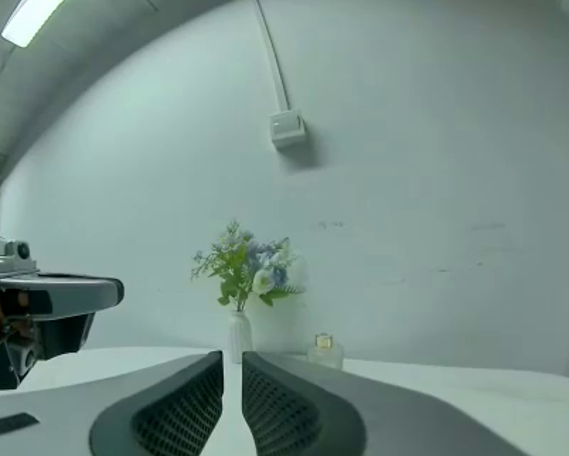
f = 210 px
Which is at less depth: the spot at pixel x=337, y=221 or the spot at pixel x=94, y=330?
the spot at pixel x=337, y=221
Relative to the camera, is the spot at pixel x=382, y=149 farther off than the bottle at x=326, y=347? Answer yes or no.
yes
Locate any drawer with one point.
can't see any drawer
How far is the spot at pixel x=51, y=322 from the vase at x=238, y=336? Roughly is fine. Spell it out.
forty centimetres
